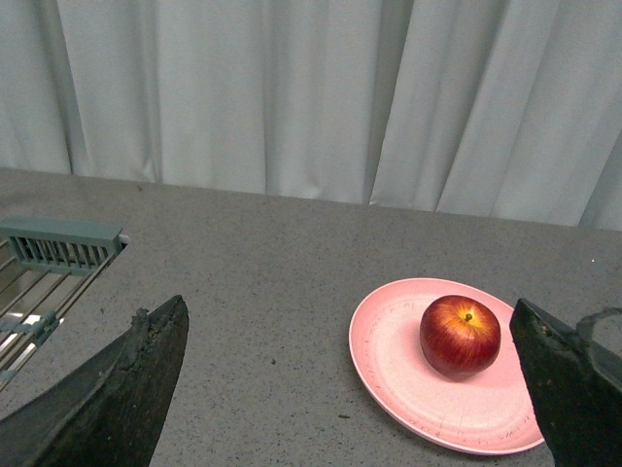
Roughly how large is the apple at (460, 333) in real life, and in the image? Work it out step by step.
Actual size ~ 8.3 cm
Edge pixels: (436, 370), (480, 304)
Apparent size = sqrt((480 - 436)**2 + (370 - 304)**2) = 79 px
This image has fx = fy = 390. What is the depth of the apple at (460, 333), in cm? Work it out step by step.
Distance = focal length * actual size / apparent size = 390 * 8.3 / 79 = 41.0 cm
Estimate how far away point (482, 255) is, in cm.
62.4
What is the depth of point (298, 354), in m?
0.437
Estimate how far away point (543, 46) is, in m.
0.558
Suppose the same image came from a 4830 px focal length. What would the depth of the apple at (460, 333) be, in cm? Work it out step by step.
Distance = focal length * actual size / apparent size = 4830 * 8.3 / 79 = 507.5 cm
